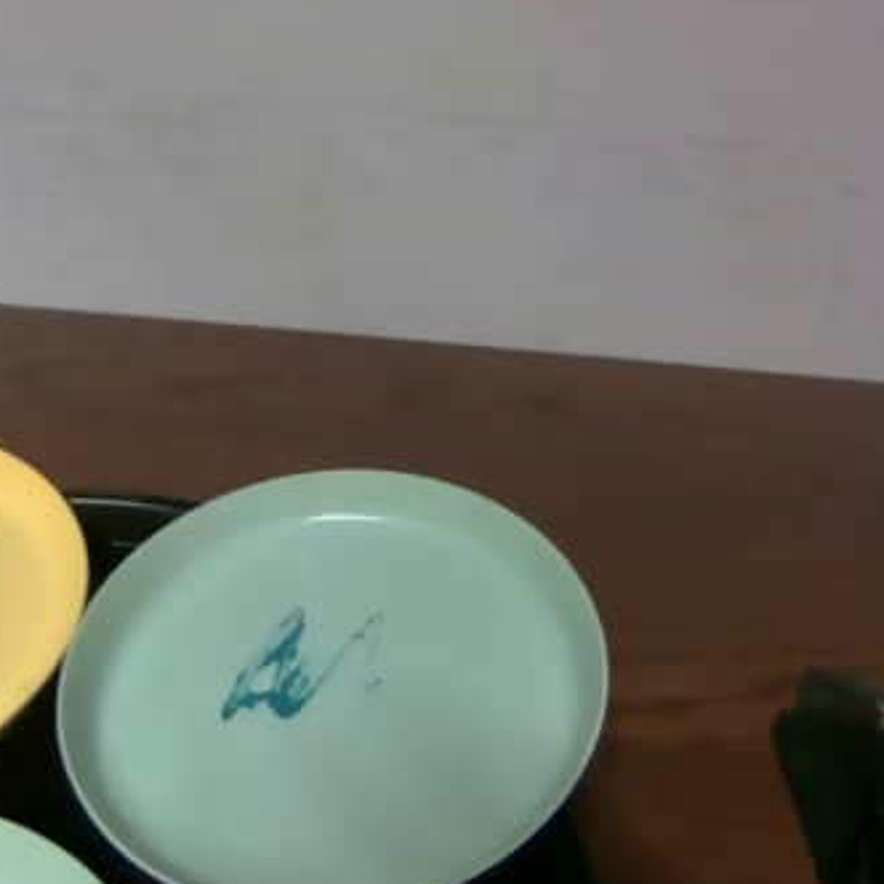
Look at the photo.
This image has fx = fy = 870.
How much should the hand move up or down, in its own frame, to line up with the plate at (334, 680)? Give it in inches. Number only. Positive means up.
-6
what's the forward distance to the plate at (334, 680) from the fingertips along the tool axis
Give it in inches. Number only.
7
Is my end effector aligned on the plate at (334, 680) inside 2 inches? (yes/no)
no
